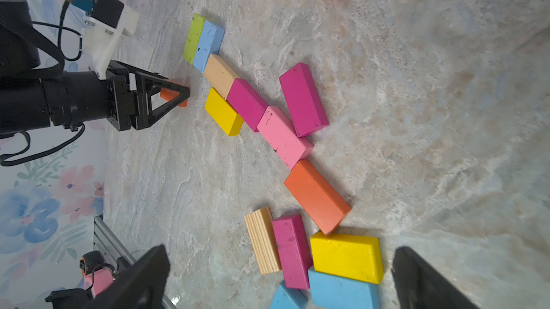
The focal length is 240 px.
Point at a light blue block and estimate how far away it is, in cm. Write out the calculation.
Pixel: (348, 296)
Edges: (309, 283), (380, 305)
Apparent size = sqrt((380 - 309)^2 + (305 - 283)^2) = 74 px
Physical size: about 6.0 cm
Distance from the camera = focal length * physical size / apparent size = 240 * 6.0 / 74 = 19.5 cm
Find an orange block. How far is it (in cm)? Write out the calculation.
Pixel: (310, 188)
Edges: (302, 207), (329, 184)
Apparent size = sqrt((329 - 302)^2 + (207 - 184)^2) = 35 px
Physical size: about 3.3 cm
Distance from the camera = focal length * physical size / apparent size = 240 * 3.3 / 35 = 22.6 cm
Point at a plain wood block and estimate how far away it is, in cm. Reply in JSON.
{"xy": [258, 220], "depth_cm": 26.1}
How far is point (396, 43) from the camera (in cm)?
19.0
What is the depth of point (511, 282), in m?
0.151
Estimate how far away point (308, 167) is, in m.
0.224
